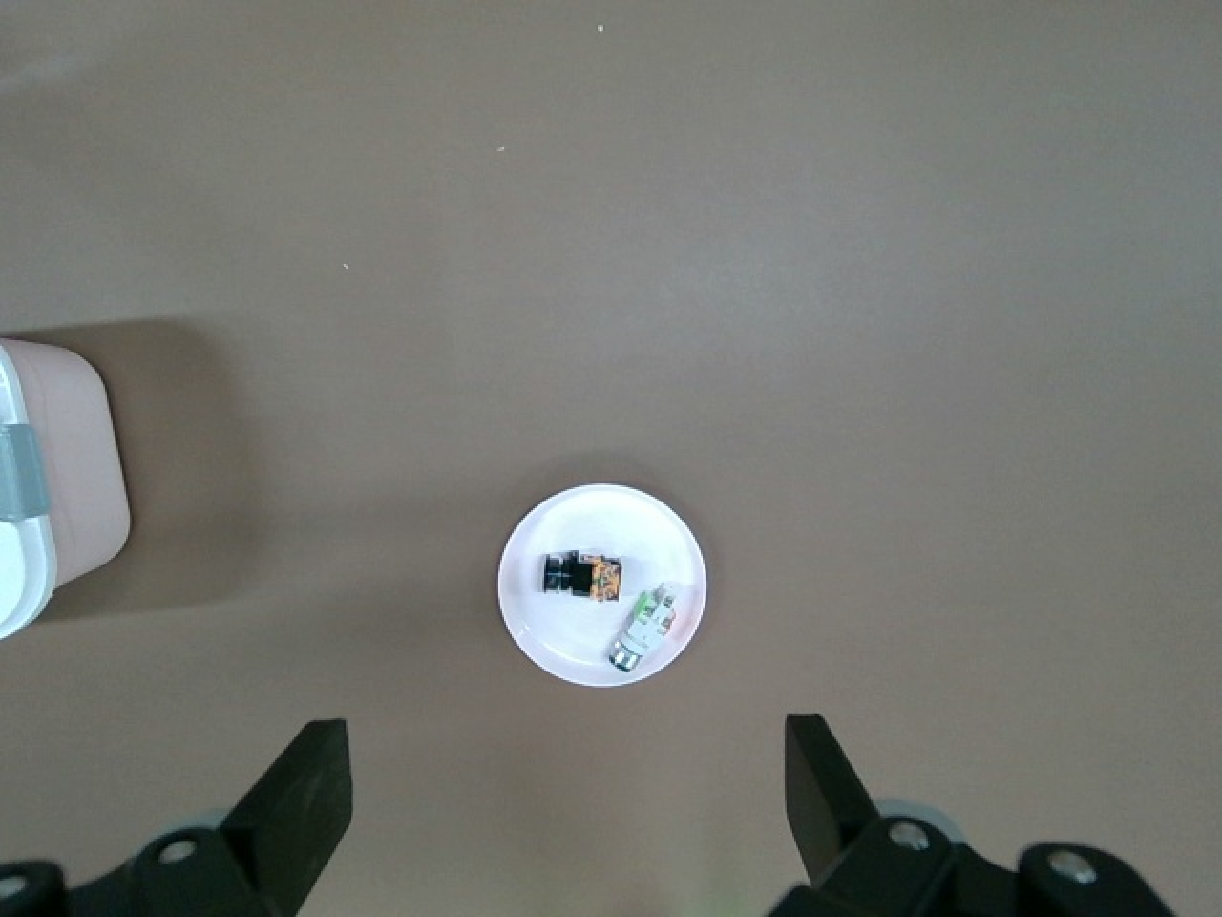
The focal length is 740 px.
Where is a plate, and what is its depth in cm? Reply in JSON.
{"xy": [566, 631], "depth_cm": 67.3}
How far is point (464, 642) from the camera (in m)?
0.678
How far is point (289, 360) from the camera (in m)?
0.644
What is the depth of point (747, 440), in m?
0.657
